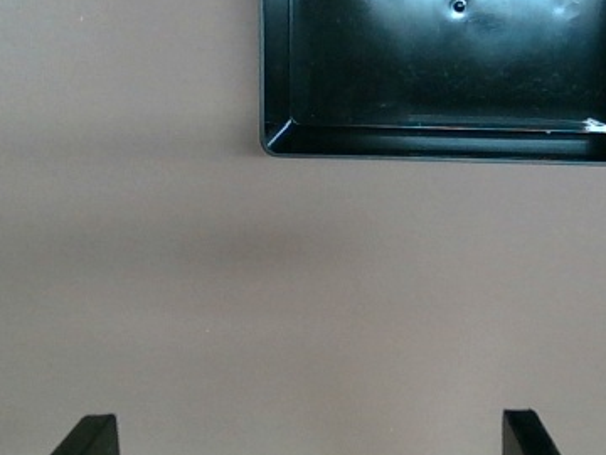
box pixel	column 278, row 0
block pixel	Not in the image.
